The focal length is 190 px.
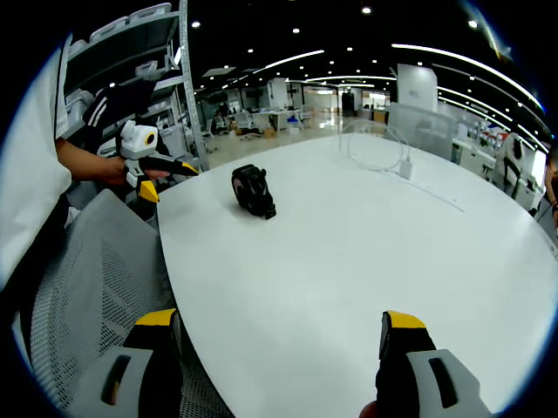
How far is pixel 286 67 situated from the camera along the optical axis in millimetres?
4214

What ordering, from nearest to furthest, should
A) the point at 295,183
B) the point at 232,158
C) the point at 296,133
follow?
the point at 295,183 < the point at 232,158 < the point at 296,133

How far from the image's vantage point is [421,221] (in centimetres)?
27.8

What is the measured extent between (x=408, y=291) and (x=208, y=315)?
0.247 m

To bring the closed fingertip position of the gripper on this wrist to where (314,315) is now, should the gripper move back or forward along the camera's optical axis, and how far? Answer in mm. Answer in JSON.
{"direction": "forward", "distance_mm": 54}

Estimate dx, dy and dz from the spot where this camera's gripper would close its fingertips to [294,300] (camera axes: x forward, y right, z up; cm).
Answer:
(7.2, 1.0, -2.9)

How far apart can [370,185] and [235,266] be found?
0.349m

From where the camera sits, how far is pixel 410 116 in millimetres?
819

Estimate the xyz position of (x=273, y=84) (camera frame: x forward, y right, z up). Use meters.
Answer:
(4.462, -0.250, 4.189)

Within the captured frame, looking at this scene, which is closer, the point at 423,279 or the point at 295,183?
the point at 423,279

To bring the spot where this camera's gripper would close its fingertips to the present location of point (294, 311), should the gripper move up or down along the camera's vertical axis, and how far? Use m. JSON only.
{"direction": "down", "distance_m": 0.037}

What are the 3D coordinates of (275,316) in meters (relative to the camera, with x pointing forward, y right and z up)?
(0.184, -0.006, -0.104)

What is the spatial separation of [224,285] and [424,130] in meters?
1.287

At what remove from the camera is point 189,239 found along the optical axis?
308 mm

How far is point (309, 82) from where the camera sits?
457.7 centimetres

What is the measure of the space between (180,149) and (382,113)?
5.700 metres

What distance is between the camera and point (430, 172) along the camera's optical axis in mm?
456

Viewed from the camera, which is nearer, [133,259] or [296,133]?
[133,259]

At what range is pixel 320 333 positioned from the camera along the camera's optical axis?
0.529 feet

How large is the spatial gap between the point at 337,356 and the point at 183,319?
7.06 inches

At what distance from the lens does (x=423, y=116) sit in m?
0.755

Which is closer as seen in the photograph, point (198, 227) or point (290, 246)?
point (290, 246)

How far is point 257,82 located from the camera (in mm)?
4542

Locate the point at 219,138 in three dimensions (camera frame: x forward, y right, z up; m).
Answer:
(4.413, -1.673, 2.235)

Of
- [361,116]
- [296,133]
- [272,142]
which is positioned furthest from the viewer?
[361,116]

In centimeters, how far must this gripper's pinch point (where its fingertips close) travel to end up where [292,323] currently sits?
6.8

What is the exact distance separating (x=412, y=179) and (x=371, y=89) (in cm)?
610.8
